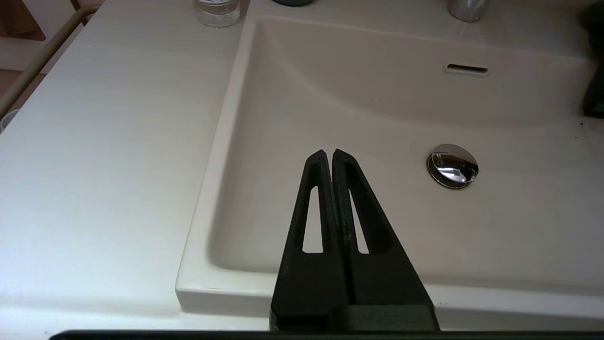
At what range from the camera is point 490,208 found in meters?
0.388

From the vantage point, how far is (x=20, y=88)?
1.123 feet

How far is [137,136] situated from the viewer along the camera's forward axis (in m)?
0.320

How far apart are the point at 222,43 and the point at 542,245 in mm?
472

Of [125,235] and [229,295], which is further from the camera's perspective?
[125,235]

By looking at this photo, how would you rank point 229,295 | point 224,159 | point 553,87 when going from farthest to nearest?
point 553,87 > point 224,159 > point 229,295

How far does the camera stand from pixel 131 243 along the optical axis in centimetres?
26.6

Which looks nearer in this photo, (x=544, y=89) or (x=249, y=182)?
(x=249, y=182)

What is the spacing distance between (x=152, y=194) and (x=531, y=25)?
51.5 cm

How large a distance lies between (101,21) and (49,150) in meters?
0.196

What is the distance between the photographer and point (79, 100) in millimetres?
333

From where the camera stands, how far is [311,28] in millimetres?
358

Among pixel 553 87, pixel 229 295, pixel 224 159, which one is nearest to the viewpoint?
pixel 229 295

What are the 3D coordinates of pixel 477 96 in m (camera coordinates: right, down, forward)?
(0.240, -0.107, 0.418)

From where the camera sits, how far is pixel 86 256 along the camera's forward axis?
0.256 meters

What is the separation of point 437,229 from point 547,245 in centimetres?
13.5

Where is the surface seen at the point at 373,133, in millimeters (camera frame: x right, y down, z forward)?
(98, -57, 426)

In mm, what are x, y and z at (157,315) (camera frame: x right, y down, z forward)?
(-114, 110, 237)

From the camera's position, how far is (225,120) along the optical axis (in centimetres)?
28.1

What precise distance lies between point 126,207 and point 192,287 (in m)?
0.129

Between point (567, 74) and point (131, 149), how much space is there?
53.4 cm

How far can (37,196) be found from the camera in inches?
11.00

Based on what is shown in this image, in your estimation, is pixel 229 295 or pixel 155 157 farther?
pixel 155 157
